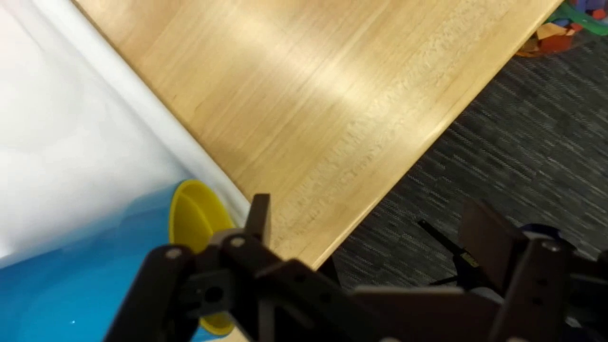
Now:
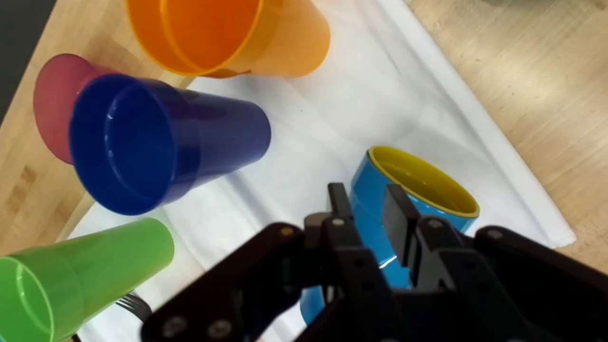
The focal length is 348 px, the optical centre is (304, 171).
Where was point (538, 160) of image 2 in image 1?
[222, 154]
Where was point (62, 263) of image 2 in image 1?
out of view
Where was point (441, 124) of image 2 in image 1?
[113, 117]
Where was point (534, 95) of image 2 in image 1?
[206, 81]
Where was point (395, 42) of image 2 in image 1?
[32, 11]
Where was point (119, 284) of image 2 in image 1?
out of view
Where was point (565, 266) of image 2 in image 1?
on the gripper
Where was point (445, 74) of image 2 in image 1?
[103, 54]
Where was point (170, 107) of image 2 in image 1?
moved
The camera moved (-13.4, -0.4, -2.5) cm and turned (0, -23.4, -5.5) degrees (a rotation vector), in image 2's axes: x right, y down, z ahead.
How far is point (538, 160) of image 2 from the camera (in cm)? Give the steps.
Same point in image 1: (222, 154)
Lens distortion: small
Corrected for the turn = (222, 154) rotated by (0, 23.4, 5.5) degrees = (368, 153)
Parallax in x = 368 - 538 = -170 px
Pixels from centre = 368 - 304 = 64 px
Depth = (focal length · move right - pixels from centre · move ahead) / parallax = (348 · (-13.4) - 64 · (-2.5)) / (-170) = (-4663.2 - (-160)) / (-170) = -4503.2 / (-170) = 26.5 cm
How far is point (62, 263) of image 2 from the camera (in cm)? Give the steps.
Same point in image 1: out of view, so can't triangulate
Depth ≈ 29.9 cm
